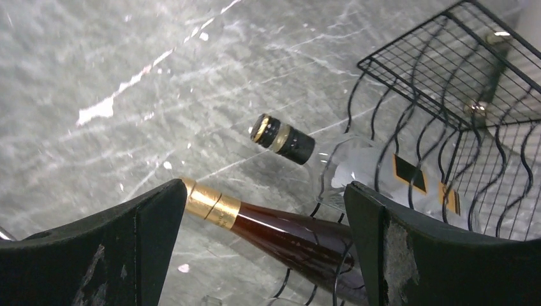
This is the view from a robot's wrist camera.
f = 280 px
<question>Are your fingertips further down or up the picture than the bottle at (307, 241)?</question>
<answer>up</answer>
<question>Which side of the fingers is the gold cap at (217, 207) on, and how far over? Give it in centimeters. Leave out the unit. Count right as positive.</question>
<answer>-4.6</answer>
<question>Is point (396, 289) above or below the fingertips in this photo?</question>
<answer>below</answer>
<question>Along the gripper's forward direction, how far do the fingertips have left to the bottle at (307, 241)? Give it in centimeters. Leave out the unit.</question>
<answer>2.2</answer>
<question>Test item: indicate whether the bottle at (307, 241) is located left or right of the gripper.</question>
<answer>right</answer>
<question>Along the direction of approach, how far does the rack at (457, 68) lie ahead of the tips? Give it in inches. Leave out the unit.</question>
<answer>10.6</answer>
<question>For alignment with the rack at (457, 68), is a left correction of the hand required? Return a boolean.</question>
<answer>false</answer>
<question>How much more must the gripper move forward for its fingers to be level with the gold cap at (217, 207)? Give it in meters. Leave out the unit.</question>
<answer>0.038</answer>
